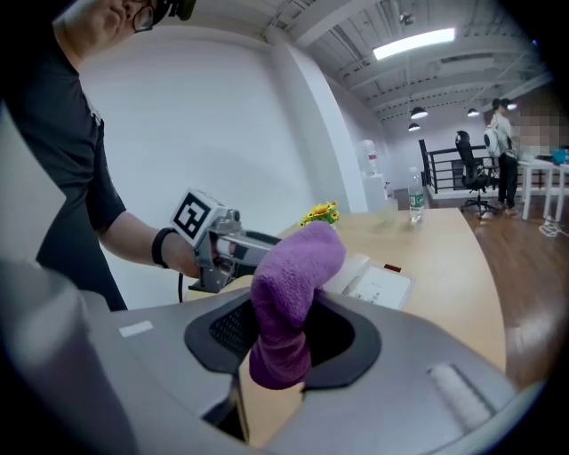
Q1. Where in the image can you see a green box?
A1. no green box in view

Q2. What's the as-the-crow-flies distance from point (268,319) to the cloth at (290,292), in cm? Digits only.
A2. 2.9

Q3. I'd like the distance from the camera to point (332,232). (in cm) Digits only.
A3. 10.4

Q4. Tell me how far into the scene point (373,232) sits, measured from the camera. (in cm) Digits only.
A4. 53.2

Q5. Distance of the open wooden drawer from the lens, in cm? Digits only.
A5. not found

